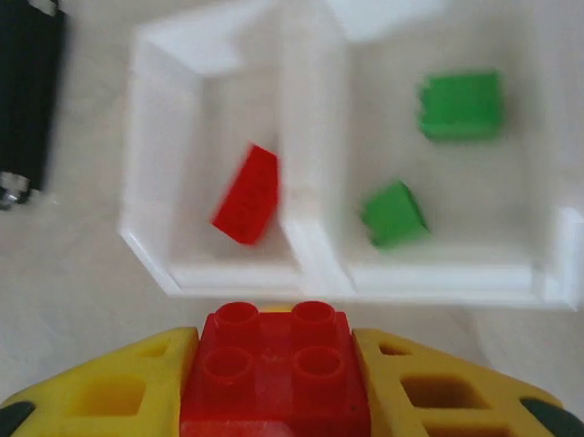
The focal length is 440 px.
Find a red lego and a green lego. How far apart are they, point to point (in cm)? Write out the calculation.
Red lego: at (276, 389), depth ~ 7.2 cm
Green lego: at (461, 104), depth ~ 24.2 cm
Difference in the image plane ~ 13.1 cm
Depth difference = 24.2 - 7.2 = 17.0 cm
Total distance = sqrt(difference in the image plane**2 + depth difference**2) = sqrt(13.1**2 + 17.0**2) = 21.5 cm
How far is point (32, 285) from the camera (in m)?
0.416
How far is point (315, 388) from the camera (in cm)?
6.9
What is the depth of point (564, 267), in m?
0.193
